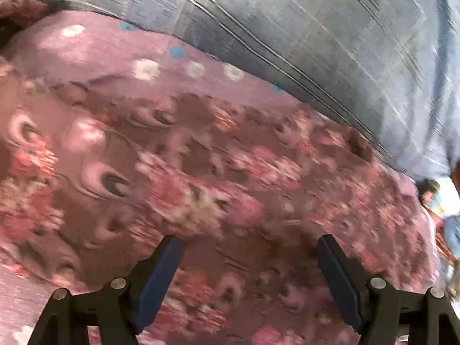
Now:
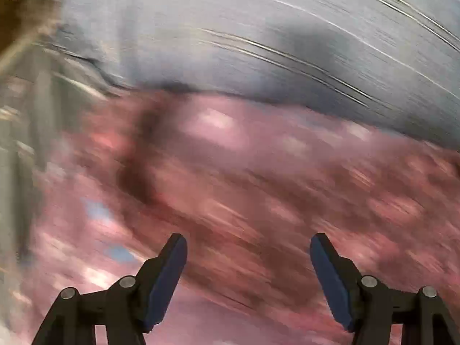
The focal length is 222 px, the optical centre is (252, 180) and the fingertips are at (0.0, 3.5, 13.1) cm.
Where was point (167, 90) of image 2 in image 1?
[42, 2]
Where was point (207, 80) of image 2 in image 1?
out of view
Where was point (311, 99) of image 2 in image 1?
[193, 34]
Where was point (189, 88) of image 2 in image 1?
[68, 5]
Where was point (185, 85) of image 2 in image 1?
[65, 2]
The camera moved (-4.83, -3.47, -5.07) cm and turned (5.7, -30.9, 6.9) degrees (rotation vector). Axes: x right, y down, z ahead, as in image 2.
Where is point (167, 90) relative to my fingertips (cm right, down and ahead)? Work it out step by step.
In image 1: (42, 2)
Lens distortion: too large to triangulate
Estimated depth ≈ 29.4 cm
Right of the camera ≈ -12.7 cm
Down from the camera ≈ -13.3 cm
From the fingertips = (right, down, depth) − fingertips = (-12.7, -13.3, 29.4) − (0.0, 3.5, 13.1) = (-12.7, -16.8, 16.3) cm
Between the fingers? no
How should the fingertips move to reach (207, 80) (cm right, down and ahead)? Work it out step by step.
In image 1: out of view, so can't triangulate
Estimated depth ≈ 28.2 cm
Right of the camera ≈ -6.2 cm
Down from the camera ≈ -13.8 cm
From the fingertips = (right, down, depth) − fingertips = (-6.2, -13.8, 28.2) − (0.0, 3.5, 13.1) = (-6.2, -17.3, 15.1) cm
Between the fingers? no
